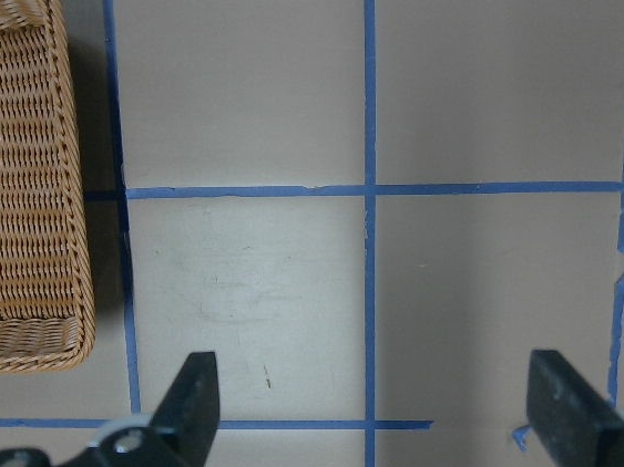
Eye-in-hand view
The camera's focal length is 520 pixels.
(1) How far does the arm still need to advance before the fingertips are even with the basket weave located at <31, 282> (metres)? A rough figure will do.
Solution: About 0.31 metres
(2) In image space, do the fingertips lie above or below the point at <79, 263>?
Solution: Below
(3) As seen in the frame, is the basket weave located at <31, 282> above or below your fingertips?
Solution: Above
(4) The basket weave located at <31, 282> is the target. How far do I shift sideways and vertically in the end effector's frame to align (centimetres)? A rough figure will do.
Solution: Left: 31 centimetres, down: 7 centimetres
